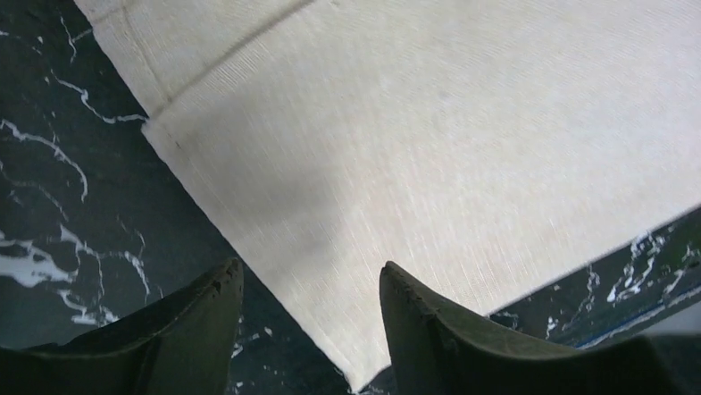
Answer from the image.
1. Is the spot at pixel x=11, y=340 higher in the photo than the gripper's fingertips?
no
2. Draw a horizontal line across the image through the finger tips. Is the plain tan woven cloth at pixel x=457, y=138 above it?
yes
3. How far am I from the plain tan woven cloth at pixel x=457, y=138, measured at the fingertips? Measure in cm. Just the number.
9.1
